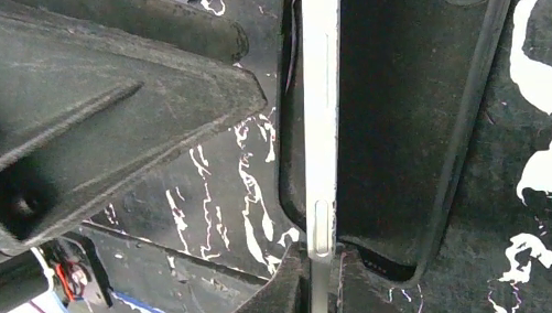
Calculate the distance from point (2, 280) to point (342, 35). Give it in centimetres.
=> The direct distance between point (2, 280) and point (342, 35) works out to 40.7 cm.
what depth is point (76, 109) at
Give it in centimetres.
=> Along the camera's viewing axis, point (76, 109) is 13.9 cm out.
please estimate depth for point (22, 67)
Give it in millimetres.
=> The distance from the camera to point (22, 67) is 133 mm.
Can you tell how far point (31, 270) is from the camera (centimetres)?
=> In this image, the depth of point (31, 270) is roughly 46.3 cm.
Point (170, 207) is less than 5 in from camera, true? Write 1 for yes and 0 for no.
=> 0
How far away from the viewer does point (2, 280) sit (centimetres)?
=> From where the picture was taken, point (2, 280) is about 44.6 cm away.
